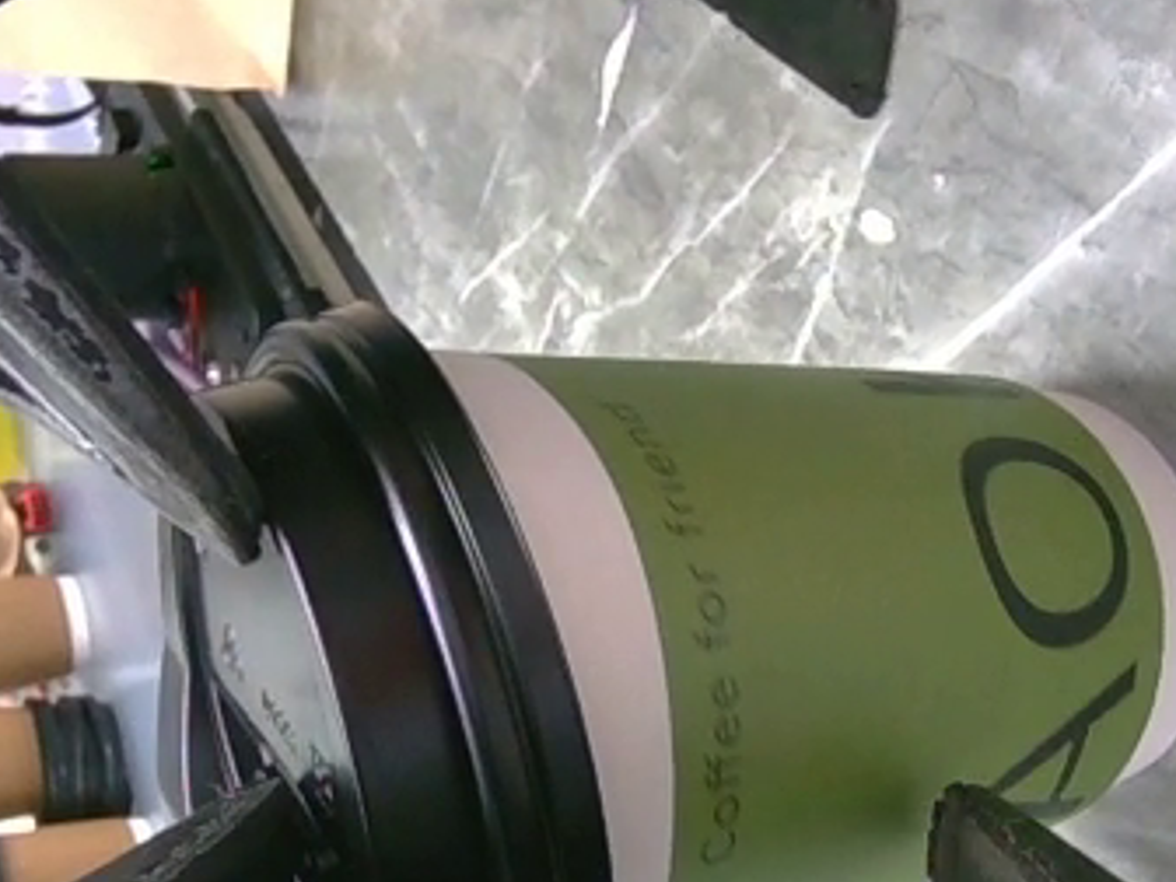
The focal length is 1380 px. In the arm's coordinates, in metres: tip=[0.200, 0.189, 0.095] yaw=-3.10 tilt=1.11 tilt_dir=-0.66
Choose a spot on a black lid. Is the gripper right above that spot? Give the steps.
Black lid: at (386, 649)
Spot straight below the gripper: (1150, 686)
Error right in the image ≈ 0.008 m (as if seen from straight overhead; perspective puts the point's pixel left of the landing spot)
Error up in the image ≈ 0.024 m
Image right, in the arm's axes = (cos(yaw), sin(yaw)) = (cos(-3.10), sin(-3.10)) = (-0.999, -0.042)
Image up, in the arm's axes = (-sin(yaw), cos(yaw)) = (0.042, -0.999)
Move = error right × image right + error up × image up = 0.008 × (-0.999, -0.042) + 0.024 × (0.042, -0.999) = (-0.007, -0.024) m
Goal = tip + move = (0.200, 0.189) + (-0.007, -0.024) = (0.193, 0.165) m
Distance to move = √((-0.007)² + (-0.024)²) = 0.025 m
Lined up (within 0.02 m)? 0.025 ≥ 0.02, so no
